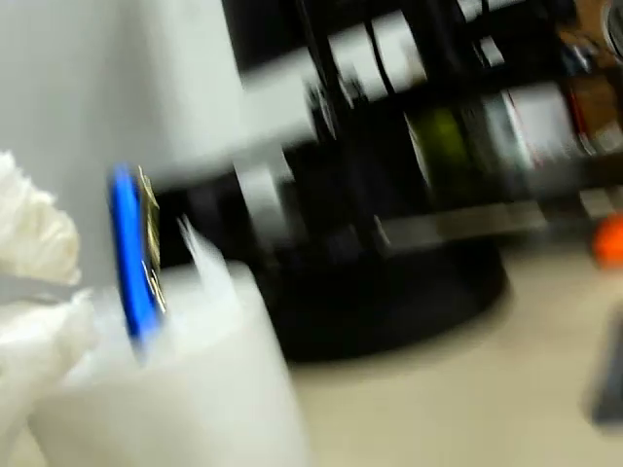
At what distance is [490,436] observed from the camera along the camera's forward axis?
18.2 centimetres

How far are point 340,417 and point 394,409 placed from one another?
2.2 centimetres

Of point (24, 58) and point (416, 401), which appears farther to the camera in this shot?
point (24, 58)

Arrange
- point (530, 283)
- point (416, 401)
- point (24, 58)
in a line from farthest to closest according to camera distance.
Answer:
point (24, 58) > point (530, 283) > point (416, 401)

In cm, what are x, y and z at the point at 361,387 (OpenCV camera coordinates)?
(1.0, 6.1, 24.6)

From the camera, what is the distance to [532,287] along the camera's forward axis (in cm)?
28.7

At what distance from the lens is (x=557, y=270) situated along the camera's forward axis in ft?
0.98

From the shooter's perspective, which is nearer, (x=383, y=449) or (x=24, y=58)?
(x=383, y=449)

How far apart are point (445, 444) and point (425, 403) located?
32 mm

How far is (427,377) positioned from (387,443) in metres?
0.05

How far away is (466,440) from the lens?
18.4 centimetres

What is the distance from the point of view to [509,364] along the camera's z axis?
22.3 cm

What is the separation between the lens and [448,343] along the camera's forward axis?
260 millimetres

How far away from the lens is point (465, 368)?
0.23 meters

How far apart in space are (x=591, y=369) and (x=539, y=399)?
0.086ft

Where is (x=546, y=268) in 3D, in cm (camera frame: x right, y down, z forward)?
(11.6, 1.2, 30.6)

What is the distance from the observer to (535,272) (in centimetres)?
30.5
